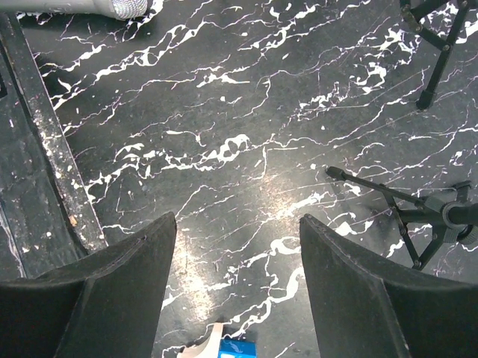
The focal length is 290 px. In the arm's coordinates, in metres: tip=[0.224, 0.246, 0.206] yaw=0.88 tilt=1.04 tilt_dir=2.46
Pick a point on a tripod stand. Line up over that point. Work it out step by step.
Tripod stand: at (453, 219)
Going straight down, the gripper lands at: (241, 228)
Offset right in the picture ≈ 0.172 m
Offset up in the picture ≈ 0.005 m
Picture right, in the arm's axes = (cos(yaw), sin(yaw)) = (cos(0.88), sin(0.88)) = (0.637, 0.771)
Picture up, in the arm's axes = (-sin(yaw), cos(yaw)) = (-0.771, 0.637)
Move = offset right · picture right + offset up · picture up = 0.172 · (0.637, 0.771) + 0.005 · (-0.771, 0.637) = (0.106, 0.136) m
New position = tip + move = (0.224, 0.246) + (0.106, 0.136) = (0.330, 0.382) m
Distance to move = √(0.106² + 0.136²) = 0.172 m
Lined up to begin with (within 0.02 m)? 0.172 ≥ 0.02, so no
